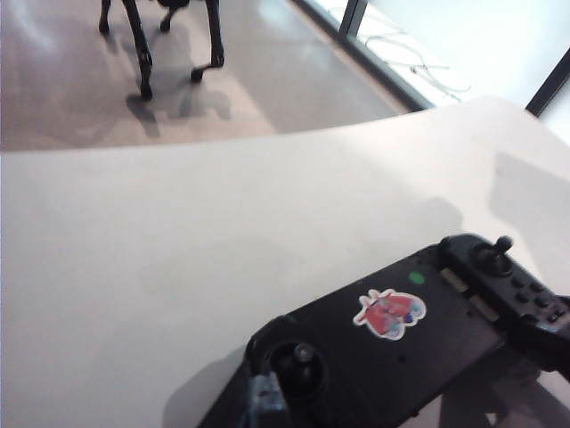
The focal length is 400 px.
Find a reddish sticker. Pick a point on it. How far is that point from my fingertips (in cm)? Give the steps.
Where the fingertips would meet: at (253, 377), depth ~ 9.5 cm
Reddish sticker: at (388, 311), depth ~ 25.6 cm
Ahead = object depth - fingertip depth = 25.6 - 9.5 = 16.1 cm
Right of the fingertips ~ 7.0 cm
Down from the fingertips ~ 2.3 cm
Total distance = sqrt(ahead**2 + right**2 + down**2) = sqrt(16.1**2 + 7.0**2 + 2.3**2) = 17.7 cm
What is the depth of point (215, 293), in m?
0.267
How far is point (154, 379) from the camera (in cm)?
22.3
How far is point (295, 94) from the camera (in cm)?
178.9
